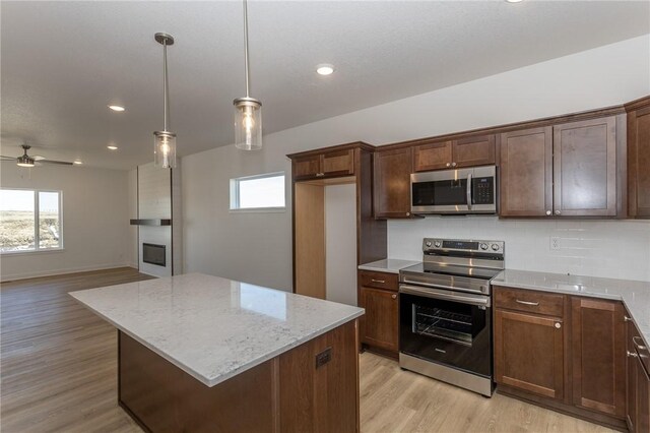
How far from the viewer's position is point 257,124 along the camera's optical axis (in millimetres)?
1723

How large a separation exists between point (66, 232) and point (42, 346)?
562 cm

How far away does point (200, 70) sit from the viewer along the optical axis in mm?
2770

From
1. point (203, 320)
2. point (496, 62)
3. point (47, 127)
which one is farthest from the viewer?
point (47, 127)

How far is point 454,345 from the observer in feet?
8.62

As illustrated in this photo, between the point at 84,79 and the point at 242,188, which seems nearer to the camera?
the point at 84,79

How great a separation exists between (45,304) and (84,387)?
3.68m

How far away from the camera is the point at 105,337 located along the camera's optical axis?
382 centimetres

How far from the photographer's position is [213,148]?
19.9ft

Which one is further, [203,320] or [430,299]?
[430,299]

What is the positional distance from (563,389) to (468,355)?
626mm

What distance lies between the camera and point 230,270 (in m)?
5.66

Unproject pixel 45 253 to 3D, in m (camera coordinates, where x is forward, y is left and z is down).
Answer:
(7.63, 6.89, 0.91)

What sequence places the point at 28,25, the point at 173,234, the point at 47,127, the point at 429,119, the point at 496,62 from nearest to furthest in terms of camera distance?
the point at 28,25
the point at 496,62
the point at 429,119
the point at 47,127
the point at 173,234

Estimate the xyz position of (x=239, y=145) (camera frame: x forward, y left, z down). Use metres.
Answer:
(1.79, 0.50, -0.41)

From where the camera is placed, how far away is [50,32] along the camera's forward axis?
2172mm

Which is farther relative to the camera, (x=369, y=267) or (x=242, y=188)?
(x=242, y=188)

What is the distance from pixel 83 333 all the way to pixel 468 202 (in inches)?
189

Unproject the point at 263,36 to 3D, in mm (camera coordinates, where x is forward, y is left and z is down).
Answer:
(2254, 447, -1311)

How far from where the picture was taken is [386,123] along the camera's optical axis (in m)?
3.66

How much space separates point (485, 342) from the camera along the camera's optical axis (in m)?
2.48

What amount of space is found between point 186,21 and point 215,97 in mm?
1357

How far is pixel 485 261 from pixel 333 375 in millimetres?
2032
